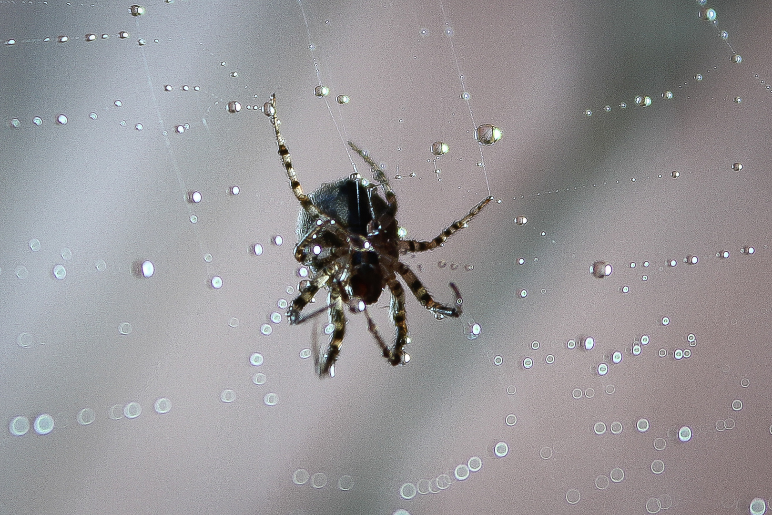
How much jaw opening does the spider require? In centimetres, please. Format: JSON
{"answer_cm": 1.7}
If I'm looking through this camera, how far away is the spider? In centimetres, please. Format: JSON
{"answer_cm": 4.0}
